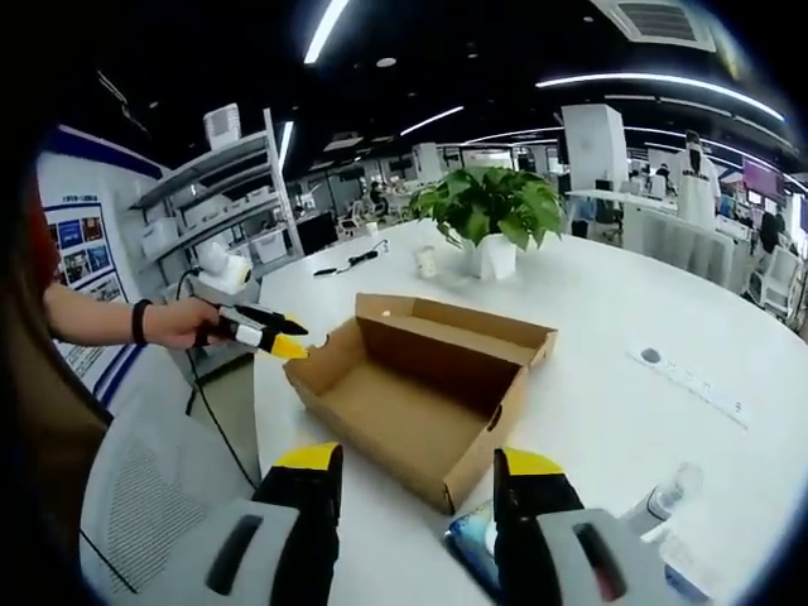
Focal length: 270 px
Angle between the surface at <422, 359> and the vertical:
3°
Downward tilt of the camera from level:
25°
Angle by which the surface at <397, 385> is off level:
1°
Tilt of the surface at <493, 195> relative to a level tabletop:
87°
